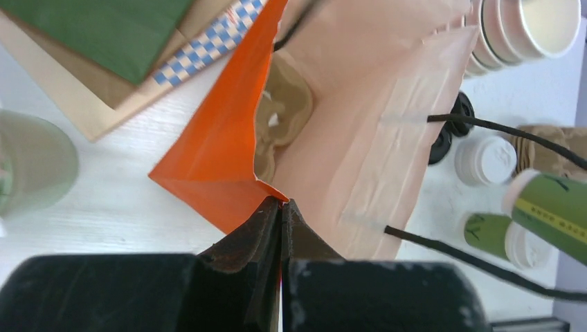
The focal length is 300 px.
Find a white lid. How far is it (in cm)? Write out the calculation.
Position in the image: (498, 158)
Endpoints: (487, 181), (507, 141)
Size in the image = √((507 - 487)² + (181 - 141)²) = 45 px
Real size ≈ 8.1 cm
Depth = focal length × real size / size in the image = 300 × 8.1 / 45 = 54.0 cm
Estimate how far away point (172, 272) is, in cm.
3.3
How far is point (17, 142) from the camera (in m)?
0.23
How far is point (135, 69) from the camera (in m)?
0.31
